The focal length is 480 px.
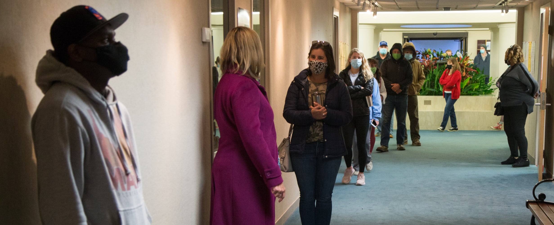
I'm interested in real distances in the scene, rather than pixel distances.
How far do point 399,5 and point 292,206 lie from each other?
6517 millimetres

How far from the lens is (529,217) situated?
4.35 metres

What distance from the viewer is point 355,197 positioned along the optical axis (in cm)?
522

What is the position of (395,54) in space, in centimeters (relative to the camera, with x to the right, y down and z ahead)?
(191, -94, 779)

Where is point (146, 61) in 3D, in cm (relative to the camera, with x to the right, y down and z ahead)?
(-55, -22, 205)

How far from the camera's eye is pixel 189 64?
2.48m

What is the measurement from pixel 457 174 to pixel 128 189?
18.9ft

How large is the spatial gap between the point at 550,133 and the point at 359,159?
2.47 metres

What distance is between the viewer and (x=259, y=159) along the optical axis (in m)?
2.36

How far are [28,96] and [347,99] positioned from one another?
7.63 ft

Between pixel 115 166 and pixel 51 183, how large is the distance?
0.18 metres

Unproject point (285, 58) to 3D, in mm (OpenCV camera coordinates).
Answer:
(78, -490, 4418)

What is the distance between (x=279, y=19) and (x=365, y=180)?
108 inches

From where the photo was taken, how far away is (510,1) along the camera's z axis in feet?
27.0

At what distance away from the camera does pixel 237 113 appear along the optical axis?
7.65 ft

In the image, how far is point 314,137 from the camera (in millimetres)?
3309

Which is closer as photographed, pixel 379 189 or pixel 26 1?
pixel 26 1

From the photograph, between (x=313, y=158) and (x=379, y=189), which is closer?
(x=313, y=158)

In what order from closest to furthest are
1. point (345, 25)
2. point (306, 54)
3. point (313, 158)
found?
point (313, 158) < point (306, 54) < point (345, 25)

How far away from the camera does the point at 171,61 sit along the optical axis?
90.0 inches

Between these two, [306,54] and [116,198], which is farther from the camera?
[306,54]

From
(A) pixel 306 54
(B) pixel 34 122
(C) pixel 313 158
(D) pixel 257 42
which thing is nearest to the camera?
(B) pixel 34 122

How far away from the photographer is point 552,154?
5.93 meters
